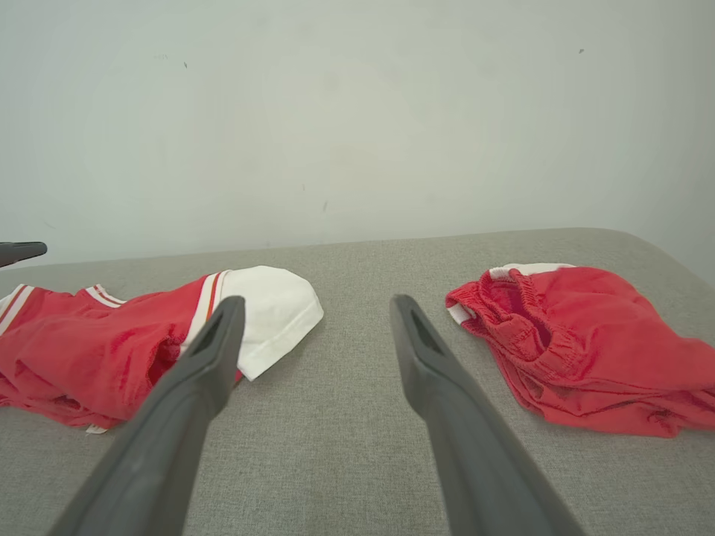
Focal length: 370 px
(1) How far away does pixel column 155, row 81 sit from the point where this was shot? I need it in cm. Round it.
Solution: ~53 centimeters
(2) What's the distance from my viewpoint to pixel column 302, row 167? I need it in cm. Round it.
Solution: ~60 centimeters
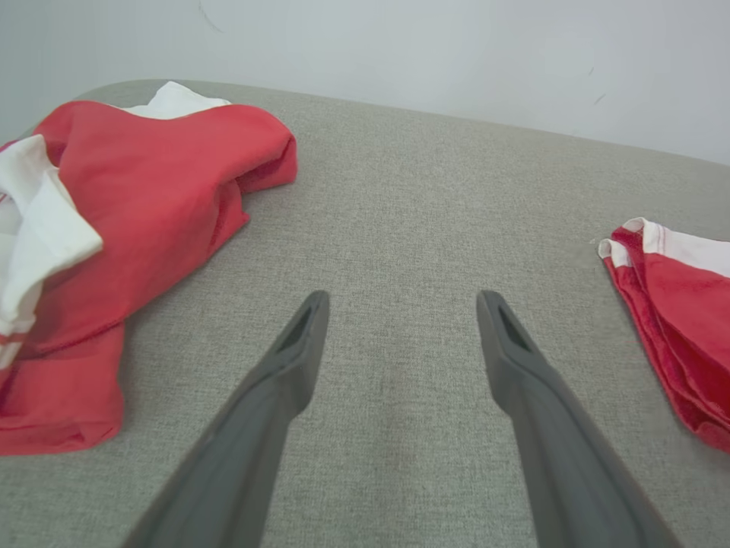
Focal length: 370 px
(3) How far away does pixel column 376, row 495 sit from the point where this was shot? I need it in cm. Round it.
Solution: ~16 centimeters
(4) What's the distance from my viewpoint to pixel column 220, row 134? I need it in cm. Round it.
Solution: ~23 centimeters
